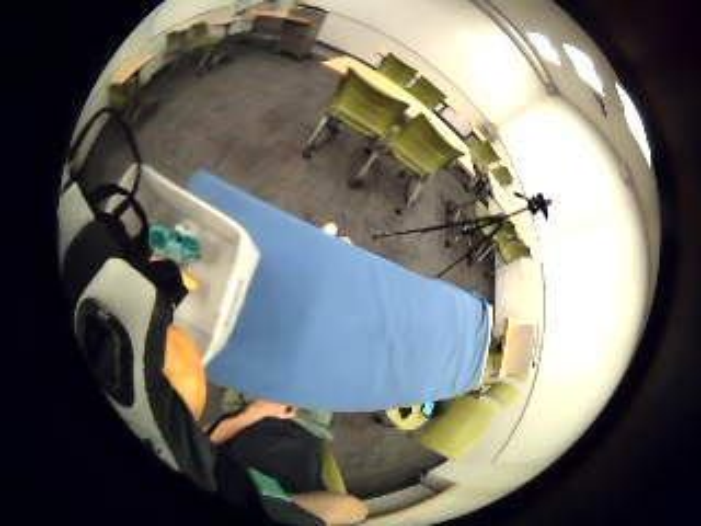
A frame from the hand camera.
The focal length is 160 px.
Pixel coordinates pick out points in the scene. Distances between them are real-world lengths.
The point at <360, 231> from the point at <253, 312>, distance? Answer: Approximately 3.9 feet.
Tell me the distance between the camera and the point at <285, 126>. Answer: Somewhere near 4.8 feet.
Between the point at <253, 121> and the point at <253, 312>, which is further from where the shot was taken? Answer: I'd go with the point at <253, 121>.
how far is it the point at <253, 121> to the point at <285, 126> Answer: Straight line: 1.3 feet.
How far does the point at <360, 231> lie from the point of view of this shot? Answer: The point at <360, 231> sits about 4.7 feet away.
